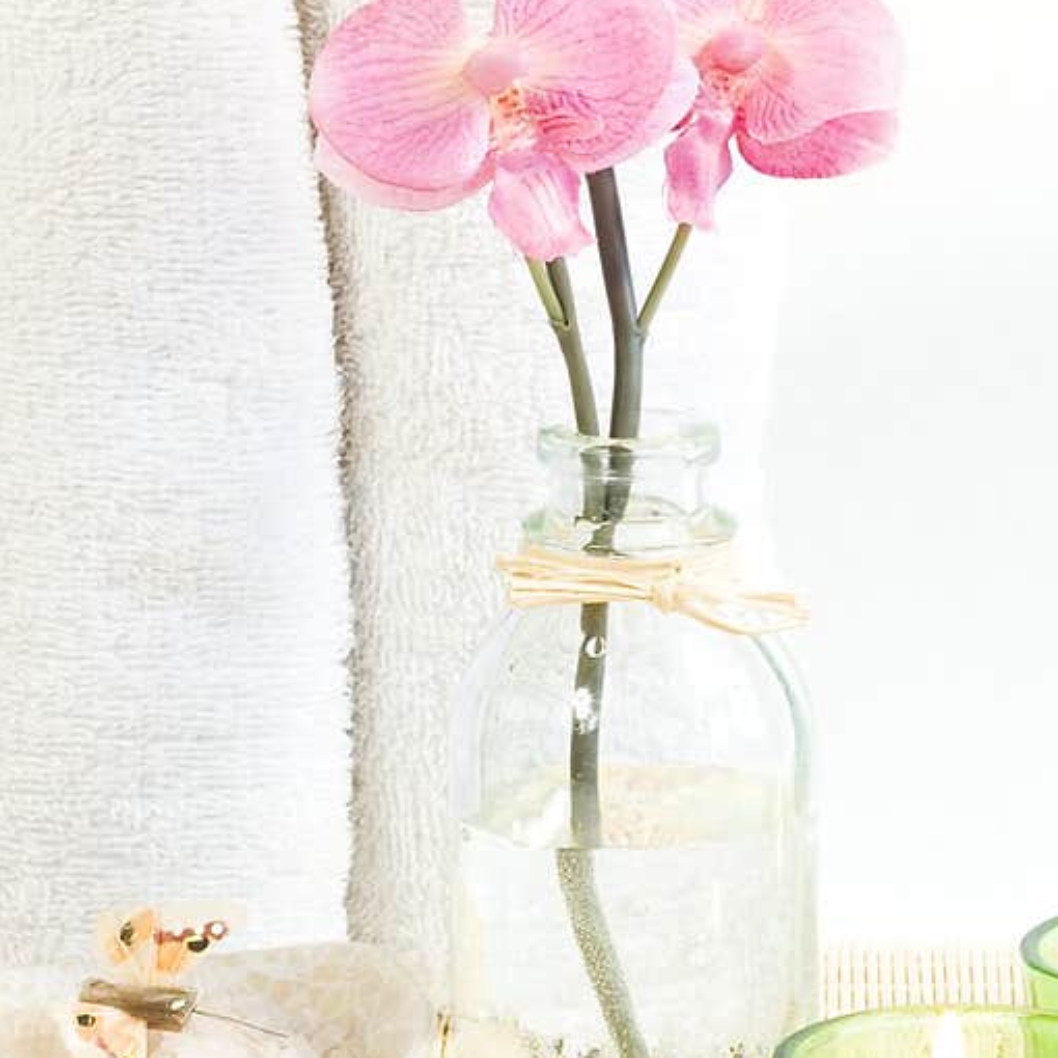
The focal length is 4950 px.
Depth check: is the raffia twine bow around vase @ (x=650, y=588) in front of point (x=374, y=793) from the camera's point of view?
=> Yep.
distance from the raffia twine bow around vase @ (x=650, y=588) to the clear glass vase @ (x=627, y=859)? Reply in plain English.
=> Between the raffia twine bow around vase @ (x=650, y=588) and the clear glass vase @ (x=627, y=859), the distance is 4.6 cm.
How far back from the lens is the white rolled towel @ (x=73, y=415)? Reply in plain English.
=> The image puts the white rolled towel @ (x=73, y=415) at a depth of 85.8 cm.
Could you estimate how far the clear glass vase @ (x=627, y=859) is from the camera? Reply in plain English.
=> Seen from the camera, the clear glass vase @ (x=627, y=859) lies at a depth of 79.3 cm.
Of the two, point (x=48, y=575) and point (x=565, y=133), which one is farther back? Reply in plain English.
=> Looking at point (x=48, y=575) and point (x=565, y=133), the one further back is point (x=48, y=575).
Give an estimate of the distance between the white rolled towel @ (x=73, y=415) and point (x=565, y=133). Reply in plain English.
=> The estimated distance from point (x=565, y=133) to the white rolled towel @ (x=73, y=415) is 15.6 cm.
